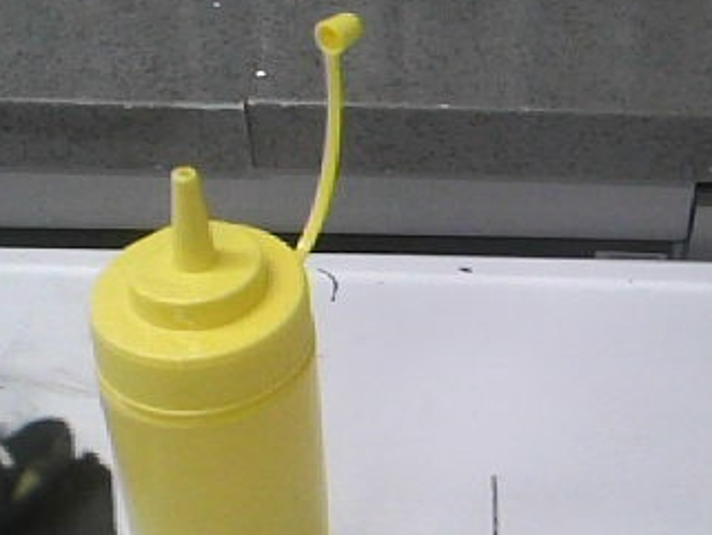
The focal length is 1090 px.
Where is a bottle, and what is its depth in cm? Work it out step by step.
Pixel: (202, 320)
Endpoints: (96, 353), (313, 363)
Span in pixels = √((313 - 96)² + (363 - 353)²) = 217 px
True span ≈ 5.9 cm
Depth = focal length · true span / span in pixels = 1090 · 5.9 / 217 = 29.6 cm
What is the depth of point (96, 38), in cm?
58.2
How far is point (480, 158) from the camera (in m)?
0.535
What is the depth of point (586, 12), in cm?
60.7
